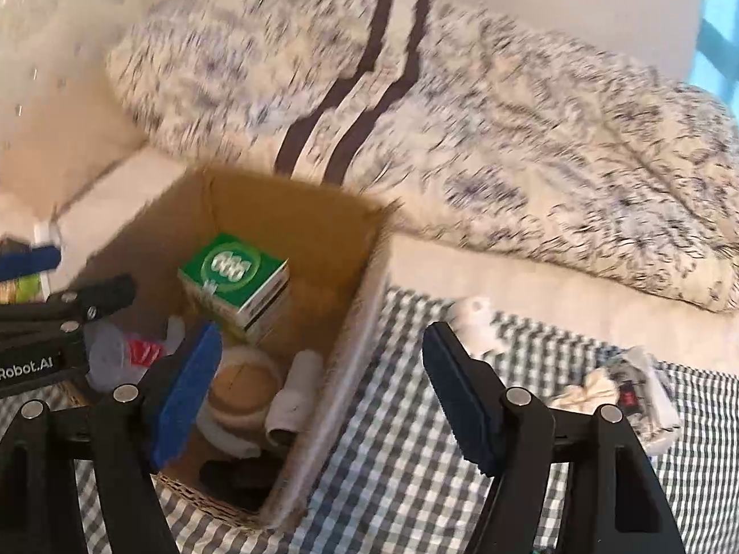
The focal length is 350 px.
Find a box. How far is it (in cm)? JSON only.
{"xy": [233, 282], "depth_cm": 33.0}
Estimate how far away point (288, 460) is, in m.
0.15
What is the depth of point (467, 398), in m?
0.09
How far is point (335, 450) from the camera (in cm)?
27.4
